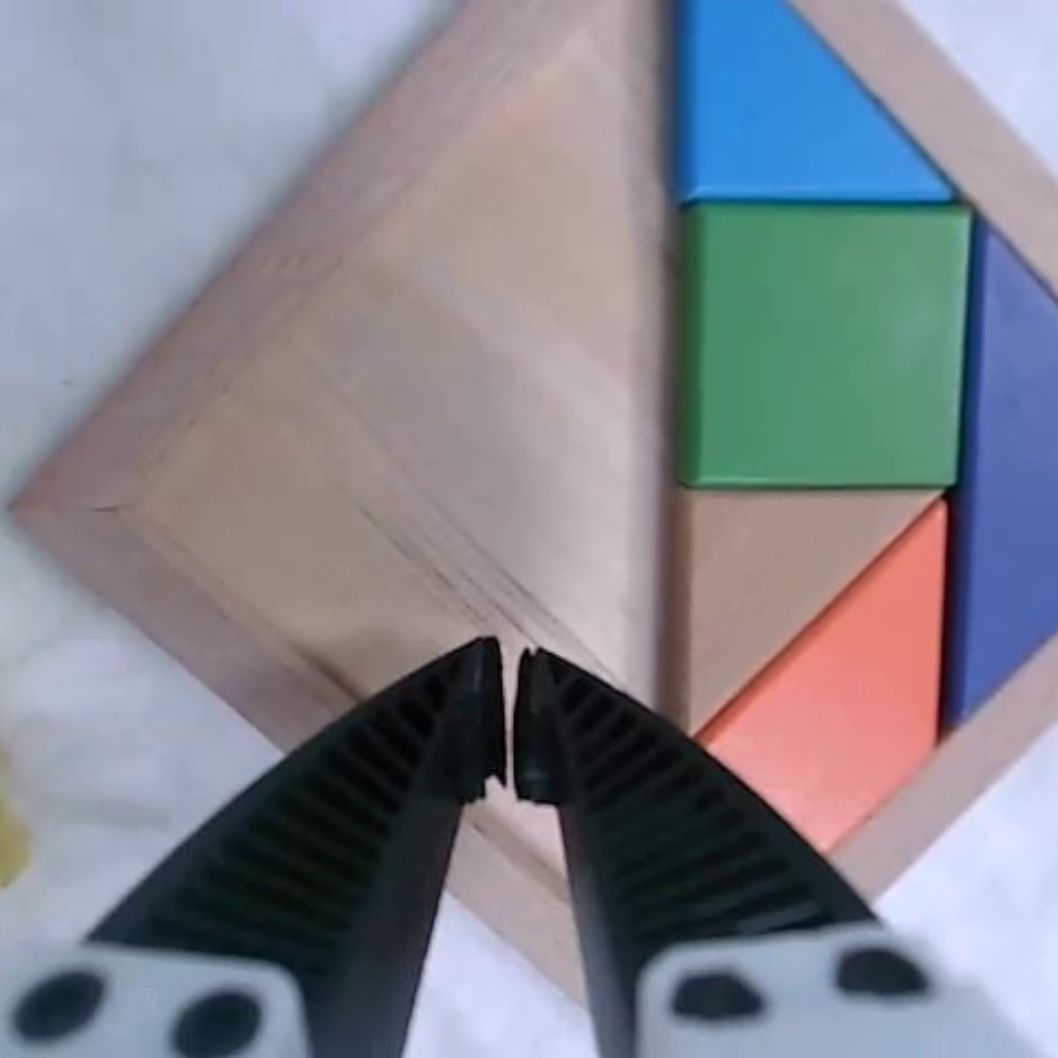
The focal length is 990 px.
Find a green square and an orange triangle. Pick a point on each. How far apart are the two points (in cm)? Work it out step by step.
Green square: at (823, 309), depth ≈ 12.5 cm
Orange triangle: at (832, 726), depth ≈ 13.2 cm
Offset across the image ≈ 5.4 cm
Depth offset = 13.2 - 12.5 = 0.7 cm
Straight-line distance = √(offset across the image² + depth offset²) = √(5.4² + 0.7²) = 5.4 cm
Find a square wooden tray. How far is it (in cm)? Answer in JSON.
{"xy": [386, 452], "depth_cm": 13.0}
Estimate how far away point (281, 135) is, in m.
0.13
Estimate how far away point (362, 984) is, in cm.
8.1
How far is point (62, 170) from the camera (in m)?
0.12
